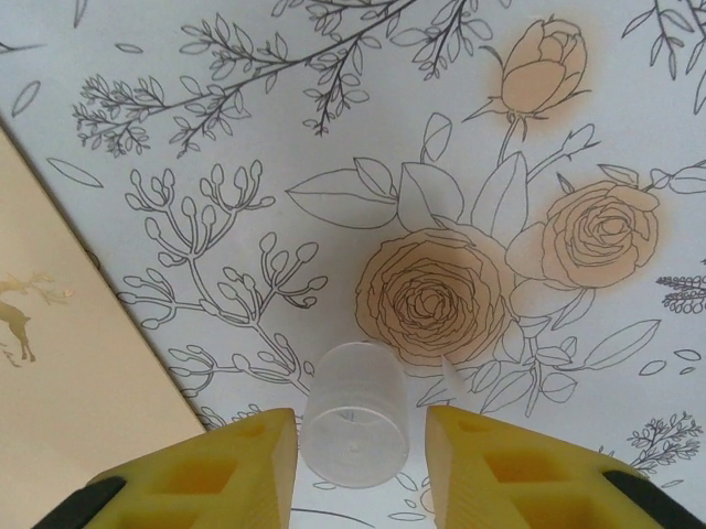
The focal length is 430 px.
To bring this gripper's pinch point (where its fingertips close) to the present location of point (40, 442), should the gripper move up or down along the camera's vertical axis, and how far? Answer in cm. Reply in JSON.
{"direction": "down", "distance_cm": 1.9}

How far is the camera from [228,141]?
0.098 m

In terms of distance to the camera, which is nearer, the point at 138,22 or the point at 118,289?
the point at 138,22

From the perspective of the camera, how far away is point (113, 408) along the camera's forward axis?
0.123 m

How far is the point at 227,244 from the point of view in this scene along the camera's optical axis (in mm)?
106

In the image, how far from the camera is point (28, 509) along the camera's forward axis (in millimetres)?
141

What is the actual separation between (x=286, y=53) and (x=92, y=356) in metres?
0.095

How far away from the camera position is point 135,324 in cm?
11.6

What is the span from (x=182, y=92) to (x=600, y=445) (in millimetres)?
141

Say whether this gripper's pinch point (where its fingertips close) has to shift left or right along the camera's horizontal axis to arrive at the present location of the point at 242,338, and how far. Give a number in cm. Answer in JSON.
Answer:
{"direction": "left", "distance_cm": 3.2}

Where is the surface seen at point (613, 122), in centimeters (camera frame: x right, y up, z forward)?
(5.5, 3.0, 9.1)

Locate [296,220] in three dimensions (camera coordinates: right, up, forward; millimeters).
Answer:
(-14, 10, 103)

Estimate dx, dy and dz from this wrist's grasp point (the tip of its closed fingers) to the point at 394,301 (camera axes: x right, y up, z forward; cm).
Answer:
(0.8, 2.6, 1.5)

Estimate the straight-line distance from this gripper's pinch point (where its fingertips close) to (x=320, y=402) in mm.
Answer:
11

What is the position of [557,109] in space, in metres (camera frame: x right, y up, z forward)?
(0.043, 0.033, 0.091)

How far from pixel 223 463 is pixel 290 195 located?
0.058 metres

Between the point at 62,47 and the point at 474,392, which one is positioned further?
the point at 474,392

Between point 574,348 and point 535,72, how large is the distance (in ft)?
0.221

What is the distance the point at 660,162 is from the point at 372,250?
2.61 inches

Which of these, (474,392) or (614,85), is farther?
(474,392)

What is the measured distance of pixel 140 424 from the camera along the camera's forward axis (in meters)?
0.125

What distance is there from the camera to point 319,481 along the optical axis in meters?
0.130

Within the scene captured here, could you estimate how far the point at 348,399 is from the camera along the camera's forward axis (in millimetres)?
92

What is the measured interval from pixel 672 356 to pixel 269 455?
102 mm

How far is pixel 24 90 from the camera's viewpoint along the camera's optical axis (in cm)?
9.7
